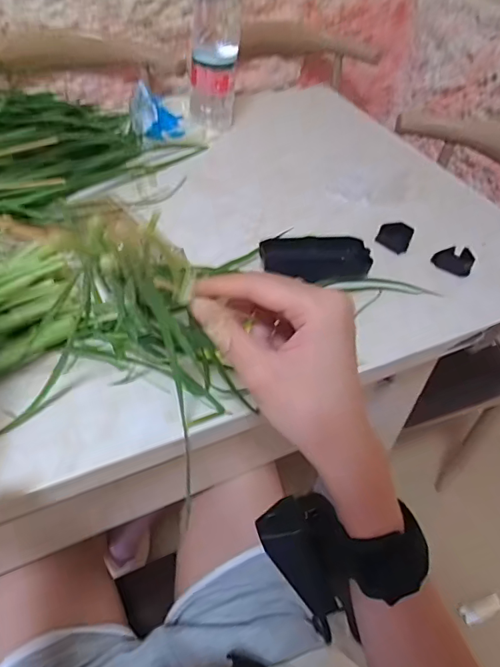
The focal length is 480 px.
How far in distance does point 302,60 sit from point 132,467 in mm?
1390

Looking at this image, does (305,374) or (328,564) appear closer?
(305,374)

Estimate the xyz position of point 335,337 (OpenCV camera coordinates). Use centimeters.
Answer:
(4.3, 0.2, 24.0)

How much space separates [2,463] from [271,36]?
1.381 metres

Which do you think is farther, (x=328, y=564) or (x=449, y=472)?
(x=449, y=472)

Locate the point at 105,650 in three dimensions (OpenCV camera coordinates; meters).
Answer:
(-0.129, 0.283, 0.426)

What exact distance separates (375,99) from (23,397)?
165.1cm

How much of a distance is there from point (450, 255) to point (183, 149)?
1.288 ft

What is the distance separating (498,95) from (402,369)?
1.072 metres

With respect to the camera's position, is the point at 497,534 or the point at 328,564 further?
the point at 497,534

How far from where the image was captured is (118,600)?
51.7cm

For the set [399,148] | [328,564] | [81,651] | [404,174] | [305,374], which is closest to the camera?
[305,374]

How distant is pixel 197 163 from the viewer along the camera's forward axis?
0.659 meters

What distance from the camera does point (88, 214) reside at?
0.545 meters

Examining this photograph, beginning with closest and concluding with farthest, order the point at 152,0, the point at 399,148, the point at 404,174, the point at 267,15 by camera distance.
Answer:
the point at 404,174, the point at 399,148, the point at 152,0, the point at 267,15

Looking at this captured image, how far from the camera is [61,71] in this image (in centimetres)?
117.1

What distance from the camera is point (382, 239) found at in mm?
550

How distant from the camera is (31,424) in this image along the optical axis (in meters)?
0.351

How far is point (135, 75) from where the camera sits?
129.8cm

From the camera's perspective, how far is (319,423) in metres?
0.242

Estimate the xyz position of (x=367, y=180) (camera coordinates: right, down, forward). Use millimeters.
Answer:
(163, -211, 660)

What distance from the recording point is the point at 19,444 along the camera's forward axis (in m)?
0.339

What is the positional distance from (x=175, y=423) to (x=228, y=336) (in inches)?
5.16
